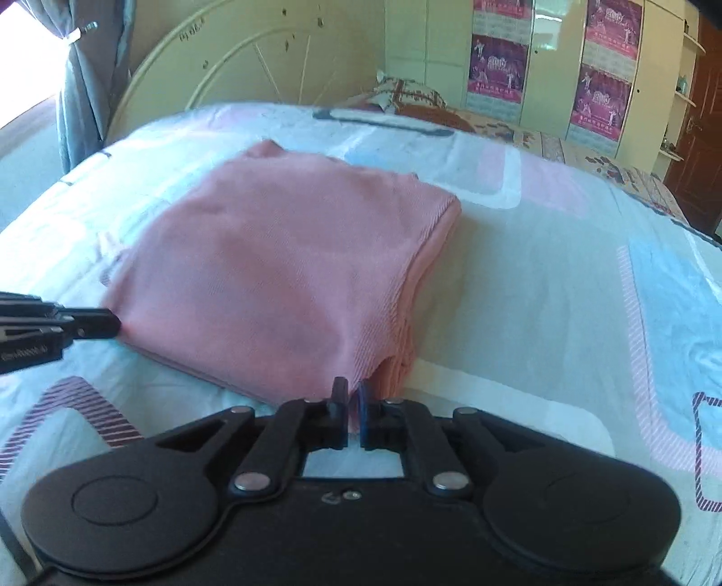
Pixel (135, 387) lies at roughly 19.3 centimetres from the camera.
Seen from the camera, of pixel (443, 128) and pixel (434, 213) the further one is pixel (443, 128).
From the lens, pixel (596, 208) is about 34.6 centimetres away.
